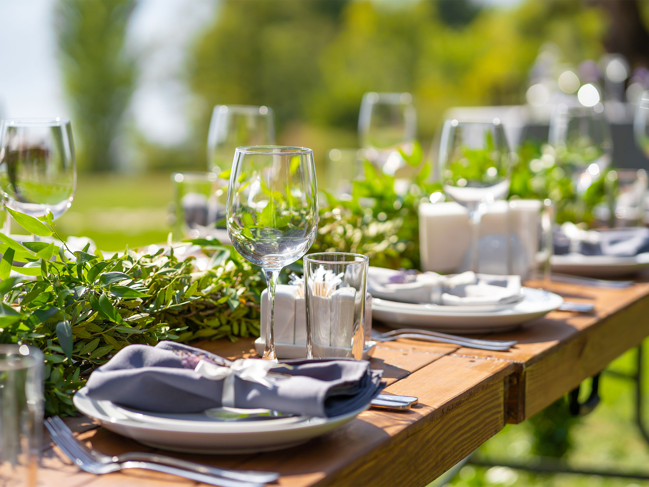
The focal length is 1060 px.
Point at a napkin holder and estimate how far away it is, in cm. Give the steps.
Position in the image: (297, 323)
Opposite edges: (261, 319), (370, 331)
Apparent size = sqrt((370 - 261)^2 + (331 - 319)^2) = 110 px
True size: about 11.4 cm
Distance = focal length * true size / apparent size = 1060 * 11.4 / 110 = 109.9 cm
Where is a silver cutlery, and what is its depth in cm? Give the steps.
Position in the image: (442, 338)
Opposite edges: (372, 331), (516, 343)
Apparent size = sqrt((516 - 372)^2 + (343 - 331)^2) = 144 px
True size: about 16.4 cm
Distance = focal length * true size / apparent size = 1060 * 16.4 / 144 = 120.7 cm
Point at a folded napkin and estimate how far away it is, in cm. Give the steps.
Position in the image: (231, 383)
Opposite edges: (89, 378), (379, 388)
Apparent size = sqrt((379 - 89)^2 + (388 - 378)^2) = 290 px
True size: about 24.3 cm
Distance = focal length * true size / apparent size = 1060 * 24.3 / 290 = 88.8 cm
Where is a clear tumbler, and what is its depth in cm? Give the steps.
Position in the image: (335, 305)
Opposite edges: (335, 355), (336, 252)
Apparent size = sqrt((336 - 335)^2 + (355 - 252)^2) = 103 px
True size: about 10.0 cm
Distance = focal length * true size / apparent size = 1060 * 10.0 / 103 = 102.9 cm
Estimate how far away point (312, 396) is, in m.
0.852
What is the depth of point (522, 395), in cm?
112.5
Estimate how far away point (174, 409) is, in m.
0.879
